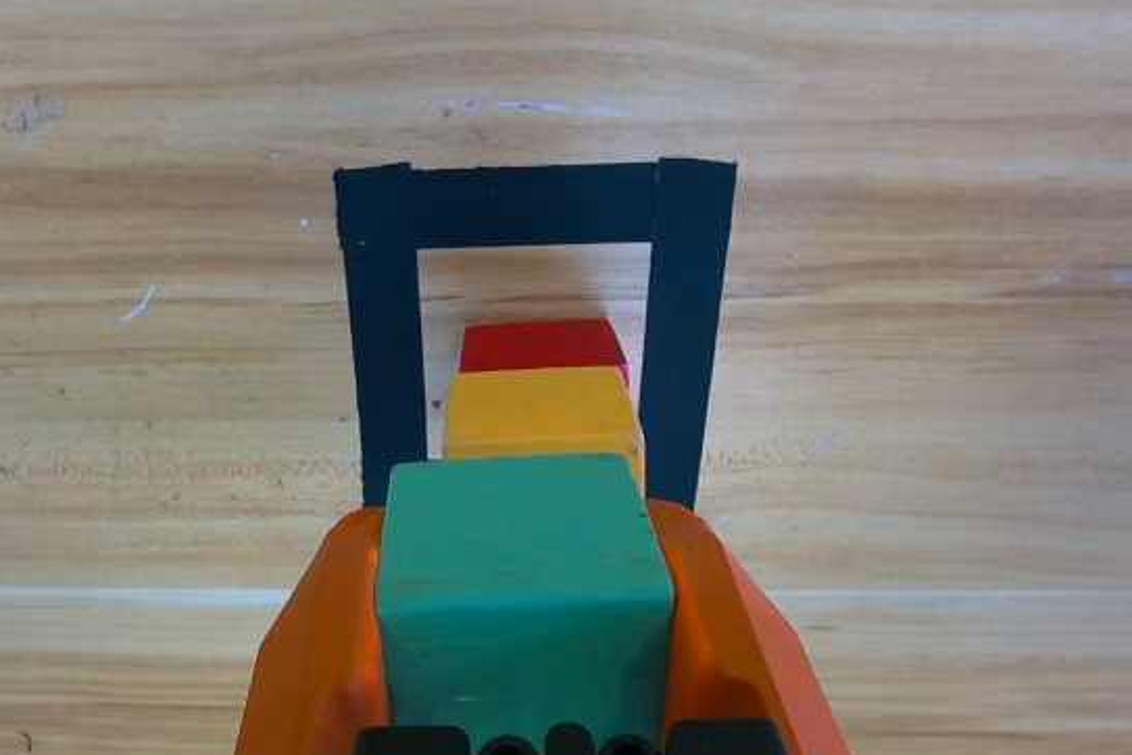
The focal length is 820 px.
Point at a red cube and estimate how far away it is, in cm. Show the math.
Pixel: (536, 343)
Edge pixels: (463, 342), (621, 350)
Span in the image = √((621 − 463)² + (350 − 342)²) = 158 px
Actual span ≈ 4.2 cm
Distance from the camera = focal length × actual span / span in the image = 820 × 4.2 / 158 = 21.8 cm
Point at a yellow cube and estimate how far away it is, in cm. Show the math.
Pixel: (518, 411)
Edge pixels: (451, 399), (640, 431)
Span in the image = √((640 − 451)² + (431 − 399)²) = 192 px
Actual span ≈ 3.8 cm
Distance from the camera = focal length × actual span / span in the image = 820 × 3.8 / 192 = 16.2 cm
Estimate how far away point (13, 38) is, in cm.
20.0
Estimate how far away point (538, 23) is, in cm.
19.4
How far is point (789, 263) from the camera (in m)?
0.22
